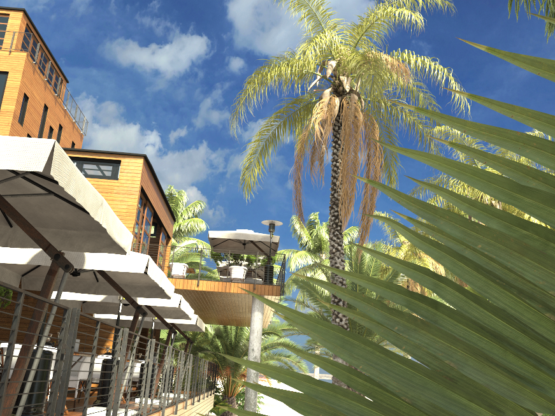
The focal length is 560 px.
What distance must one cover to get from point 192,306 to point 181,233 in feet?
74.6

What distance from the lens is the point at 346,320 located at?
13899mm

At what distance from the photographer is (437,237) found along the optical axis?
490 millimetres

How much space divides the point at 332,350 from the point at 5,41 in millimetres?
33182

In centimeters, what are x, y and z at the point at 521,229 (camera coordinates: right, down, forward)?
(18, 2, 41)

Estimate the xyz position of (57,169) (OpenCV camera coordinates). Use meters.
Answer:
(-1.33, -0.23, 3.41)

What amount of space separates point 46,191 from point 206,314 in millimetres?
19276

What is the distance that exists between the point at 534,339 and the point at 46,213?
18.1 feet

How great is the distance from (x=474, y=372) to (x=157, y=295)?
28.7ft

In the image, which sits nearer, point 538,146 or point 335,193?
point 538,146

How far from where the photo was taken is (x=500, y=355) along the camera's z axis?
0.40m

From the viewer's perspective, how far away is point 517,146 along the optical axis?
373mm

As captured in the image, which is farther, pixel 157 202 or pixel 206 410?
pixel 157 202

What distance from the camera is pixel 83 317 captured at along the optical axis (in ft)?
53.9

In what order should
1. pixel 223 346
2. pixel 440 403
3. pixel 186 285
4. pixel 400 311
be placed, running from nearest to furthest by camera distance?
1. pixel 440 403
2. pixel 400 311
3. pixel 186 285
4. pixel 223 346

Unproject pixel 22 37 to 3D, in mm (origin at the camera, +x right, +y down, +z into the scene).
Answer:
(-13558, -9082, 29970)

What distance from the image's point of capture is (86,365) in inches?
314

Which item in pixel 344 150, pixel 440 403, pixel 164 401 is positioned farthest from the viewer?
pixel 344 150

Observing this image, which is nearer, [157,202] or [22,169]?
[22,169]

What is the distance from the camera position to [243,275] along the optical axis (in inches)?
738

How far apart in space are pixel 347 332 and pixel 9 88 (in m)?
30.1

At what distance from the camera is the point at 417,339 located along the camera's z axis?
0.45m

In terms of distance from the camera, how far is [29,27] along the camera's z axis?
30.7 meters
